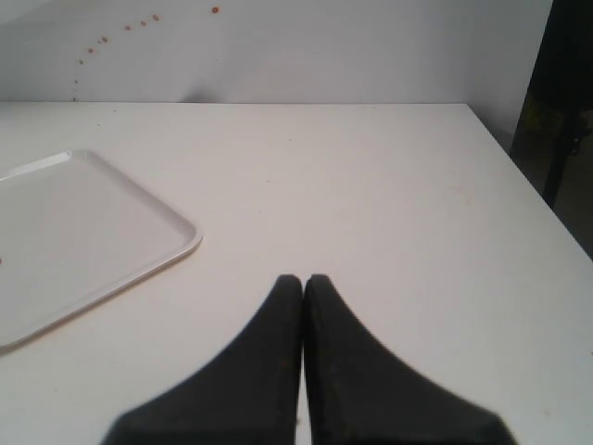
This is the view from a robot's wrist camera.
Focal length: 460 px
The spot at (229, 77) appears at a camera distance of 70.7 centimetres.
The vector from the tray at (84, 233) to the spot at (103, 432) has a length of 21.5 centimetres.
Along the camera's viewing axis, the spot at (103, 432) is 27.9 centimetres out.
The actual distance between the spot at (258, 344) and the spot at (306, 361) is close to 2.8 centimetres.
